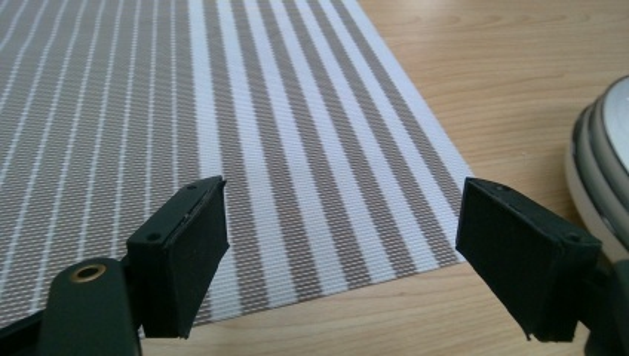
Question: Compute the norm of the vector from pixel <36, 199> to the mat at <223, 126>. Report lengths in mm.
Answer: 93

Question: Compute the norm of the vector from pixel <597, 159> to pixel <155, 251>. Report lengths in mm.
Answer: 183

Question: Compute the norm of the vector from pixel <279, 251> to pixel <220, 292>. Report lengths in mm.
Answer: 30

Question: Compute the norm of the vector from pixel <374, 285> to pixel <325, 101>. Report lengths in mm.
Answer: 120

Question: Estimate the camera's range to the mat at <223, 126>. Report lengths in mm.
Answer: 185

